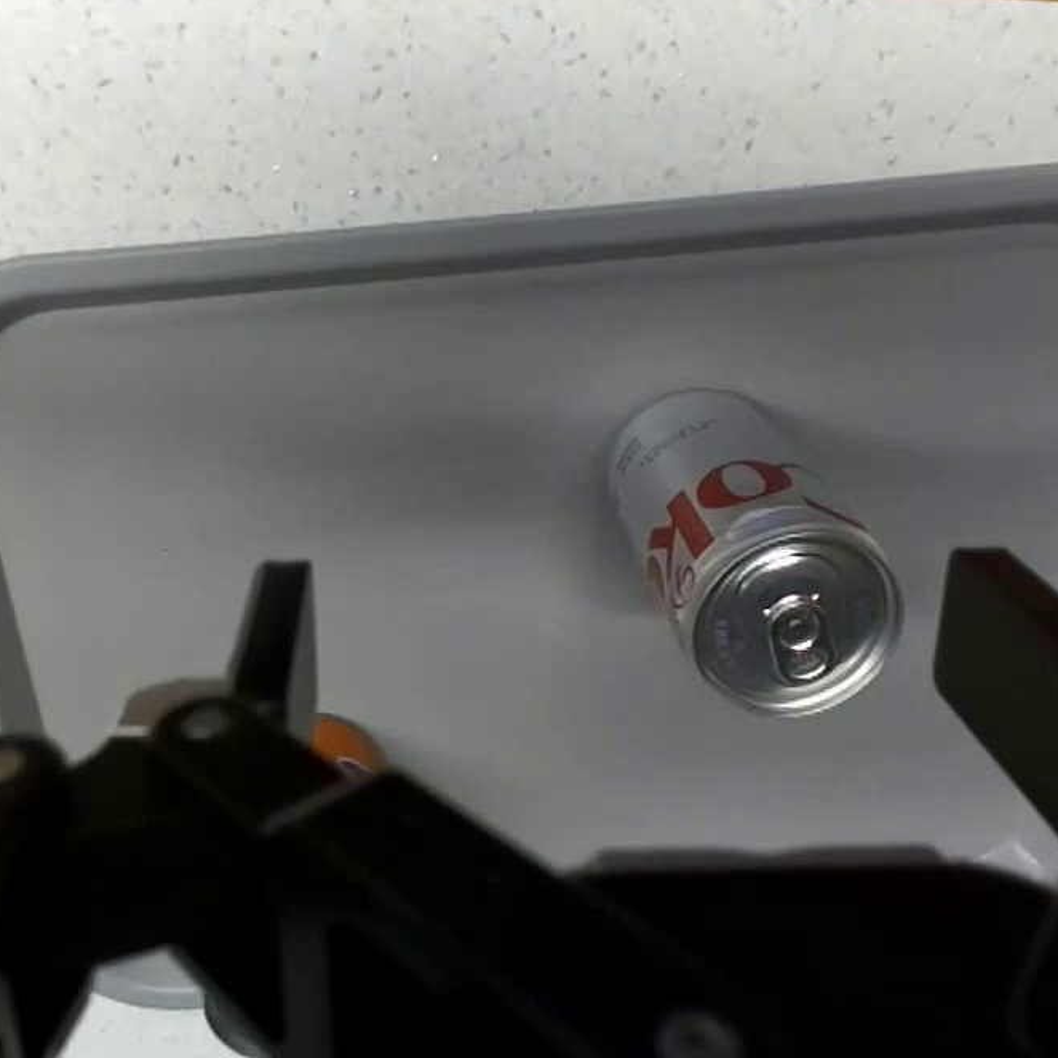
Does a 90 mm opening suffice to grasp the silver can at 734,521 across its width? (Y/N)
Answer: Y.
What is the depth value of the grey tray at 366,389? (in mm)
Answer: It's 376 mm away.
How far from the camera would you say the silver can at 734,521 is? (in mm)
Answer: Somewhere near 298 mm.
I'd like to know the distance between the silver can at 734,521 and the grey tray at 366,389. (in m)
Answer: Close to 0.131 m.
